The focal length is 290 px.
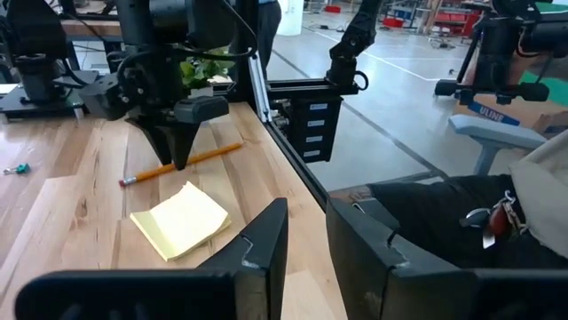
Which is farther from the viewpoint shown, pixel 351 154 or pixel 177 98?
pixel 351 154

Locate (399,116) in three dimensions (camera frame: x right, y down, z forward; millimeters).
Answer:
(1105, -449, 2779)

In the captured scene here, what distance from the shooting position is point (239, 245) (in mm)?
68

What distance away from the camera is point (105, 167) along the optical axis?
1.278ft

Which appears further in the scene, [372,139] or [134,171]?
[372,139]

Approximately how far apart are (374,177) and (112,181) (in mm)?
1717

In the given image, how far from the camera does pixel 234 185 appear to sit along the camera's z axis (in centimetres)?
37.9

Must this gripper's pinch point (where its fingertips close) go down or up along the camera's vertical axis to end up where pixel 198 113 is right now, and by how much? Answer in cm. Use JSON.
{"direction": "up", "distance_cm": 7.2}

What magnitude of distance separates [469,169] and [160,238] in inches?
90.31

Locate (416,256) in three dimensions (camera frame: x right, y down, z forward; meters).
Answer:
(0.029, 0.021, 0.064)

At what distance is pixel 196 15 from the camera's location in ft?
0.91

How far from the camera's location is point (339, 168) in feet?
6.35

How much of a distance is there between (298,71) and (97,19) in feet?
7.67

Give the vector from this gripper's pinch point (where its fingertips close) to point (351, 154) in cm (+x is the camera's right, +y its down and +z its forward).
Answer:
(47.1, -7.8, 198.9)

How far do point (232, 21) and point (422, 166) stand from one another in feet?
6.63

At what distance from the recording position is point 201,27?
28.5 cm

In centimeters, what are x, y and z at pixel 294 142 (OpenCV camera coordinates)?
(2.0, -4.8, 70.6)

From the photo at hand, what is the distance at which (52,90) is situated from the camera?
493 millimetres

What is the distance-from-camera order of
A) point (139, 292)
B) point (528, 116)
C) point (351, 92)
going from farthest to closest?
point (528, 116)
point (351, 92)
point (139, 292)

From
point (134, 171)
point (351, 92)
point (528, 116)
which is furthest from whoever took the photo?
point (528, 116)

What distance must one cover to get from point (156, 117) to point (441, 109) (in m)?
3.28

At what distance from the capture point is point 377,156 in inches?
83.38

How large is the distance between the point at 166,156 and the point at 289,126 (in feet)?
1.18

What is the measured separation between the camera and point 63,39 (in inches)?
18.94

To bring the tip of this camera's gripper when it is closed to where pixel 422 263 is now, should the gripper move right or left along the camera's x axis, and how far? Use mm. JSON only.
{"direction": "right", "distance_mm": 19}

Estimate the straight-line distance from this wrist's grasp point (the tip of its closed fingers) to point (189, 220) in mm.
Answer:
235
